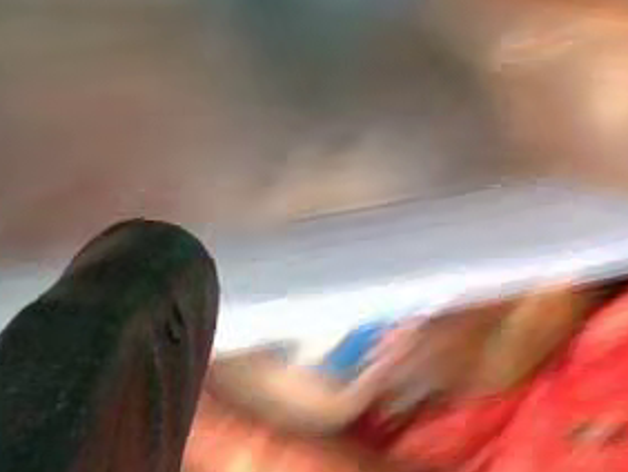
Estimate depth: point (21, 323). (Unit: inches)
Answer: 3.1in.
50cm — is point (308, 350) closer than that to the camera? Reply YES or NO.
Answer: YES.
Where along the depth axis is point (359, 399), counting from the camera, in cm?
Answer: 38.6cm.
